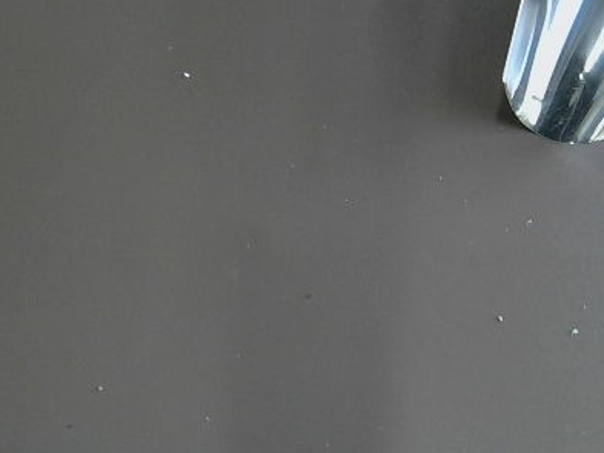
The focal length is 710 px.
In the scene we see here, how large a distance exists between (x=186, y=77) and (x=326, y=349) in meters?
0.177

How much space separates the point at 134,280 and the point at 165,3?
163 millimetres

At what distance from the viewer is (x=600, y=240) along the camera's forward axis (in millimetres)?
370

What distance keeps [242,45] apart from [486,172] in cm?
15.9

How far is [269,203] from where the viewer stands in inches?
15.98

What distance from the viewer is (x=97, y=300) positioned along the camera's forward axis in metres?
0.421

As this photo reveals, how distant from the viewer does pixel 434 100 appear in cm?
39.2

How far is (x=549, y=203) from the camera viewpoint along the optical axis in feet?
1.236

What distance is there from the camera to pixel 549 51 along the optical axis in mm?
365

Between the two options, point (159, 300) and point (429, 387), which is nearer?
point (429, 387)

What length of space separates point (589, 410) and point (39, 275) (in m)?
0.319

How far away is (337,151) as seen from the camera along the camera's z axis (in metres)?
0.401

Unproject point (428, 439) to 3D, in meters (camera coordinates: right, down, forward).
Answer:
(0.068, 0.115, 0.381)

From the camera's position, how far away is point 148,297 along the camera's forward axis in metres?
0.416

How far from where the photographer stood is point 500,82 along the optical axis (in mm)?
386

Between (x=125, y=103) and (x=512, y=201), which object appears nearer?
(x=512, y=201)

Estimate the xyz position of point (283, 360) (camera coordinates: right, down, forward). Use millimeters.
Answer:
(-10, 74, 398)

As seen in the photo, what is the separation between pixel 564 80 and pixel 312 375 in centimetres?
20.9

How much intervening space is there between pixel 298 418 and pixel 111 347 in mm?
115

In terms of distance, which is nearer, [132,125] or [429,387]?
[429,387]

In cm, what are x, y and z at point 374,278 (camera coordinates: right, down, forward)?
(4.0, 2.9, 39.2)
